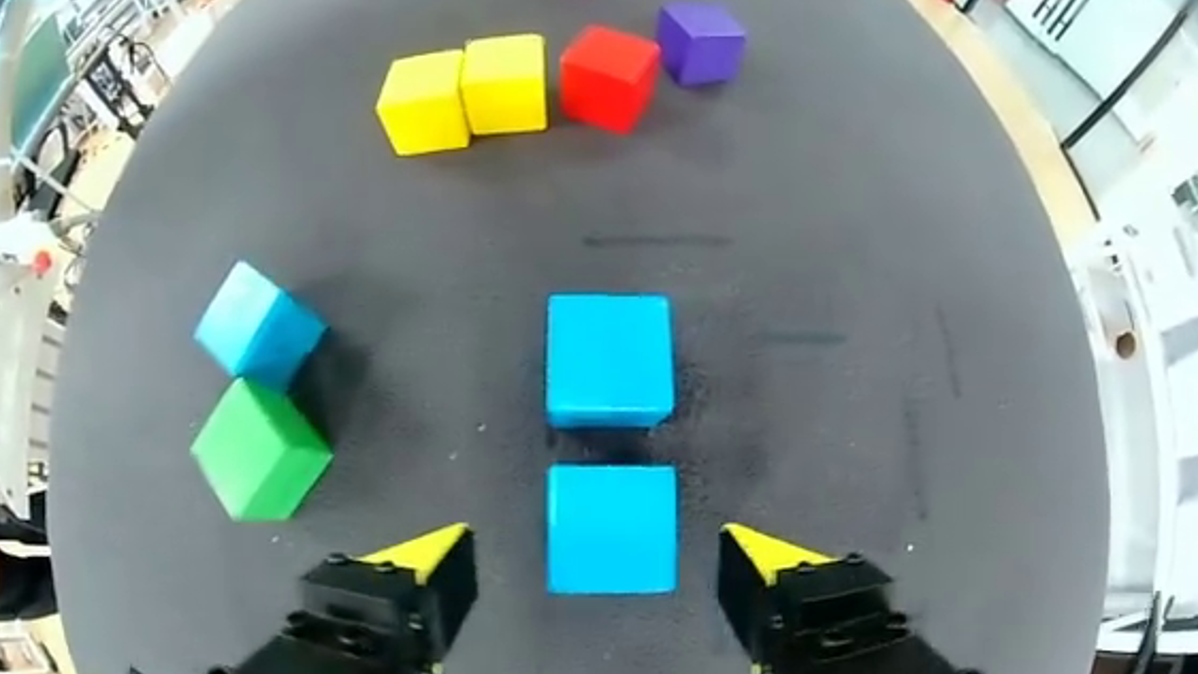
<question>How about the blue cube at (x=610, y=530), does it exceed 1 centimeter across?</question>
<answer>yes</answer>
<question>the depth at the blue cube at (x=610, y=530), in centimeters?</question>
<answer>I'd say 9.8 centimeters.</answer>
